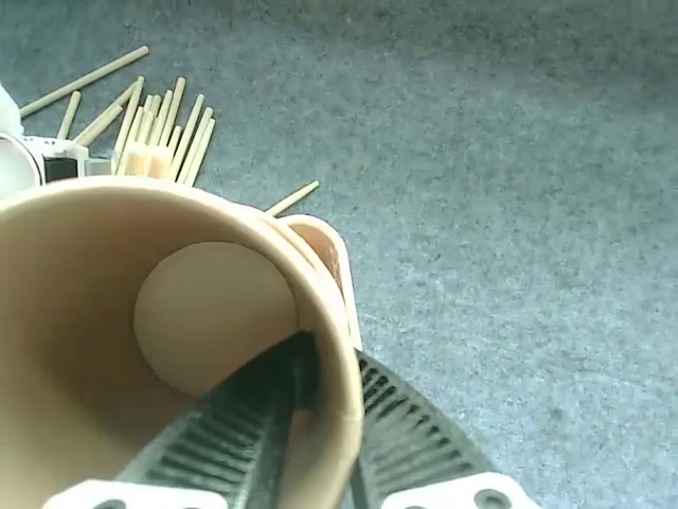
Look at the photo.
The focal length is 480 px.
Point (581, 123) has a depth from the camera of 33.8 centimeters.
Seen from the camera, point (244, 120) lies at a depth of 34.9 centimeters.
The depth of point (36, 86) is 37.2 centimeters.
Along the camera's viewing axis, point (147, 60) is 37.0 centimeters out.
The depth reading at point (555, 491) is 28.2 centimeters.
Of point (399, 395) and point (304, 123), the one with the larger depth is point (304, 123).
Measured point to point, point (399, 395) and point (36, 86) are 39.5 centimeters apart.
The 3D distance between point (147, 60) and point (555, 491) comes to 40.5 centimeters.
